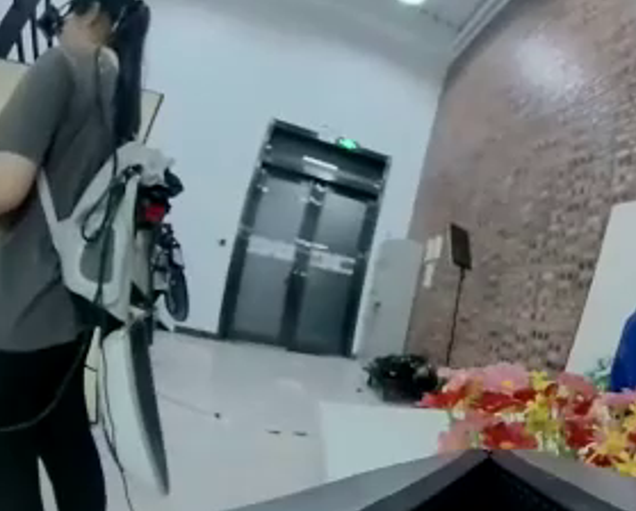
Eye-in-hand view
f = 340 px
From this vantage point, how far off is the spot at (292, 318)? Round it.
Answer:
about 532 cm
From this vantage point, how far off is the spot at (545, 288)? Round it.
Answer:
about 195 cm
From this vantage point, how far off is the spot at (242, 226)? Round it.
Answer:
about 529 cm
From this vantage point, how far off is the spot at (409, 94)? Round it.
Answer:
about 556 cm
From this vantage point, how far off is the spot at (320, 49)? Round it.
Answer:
about 540 cm
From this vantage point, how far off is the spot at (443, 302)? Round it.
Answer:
about 356 cm
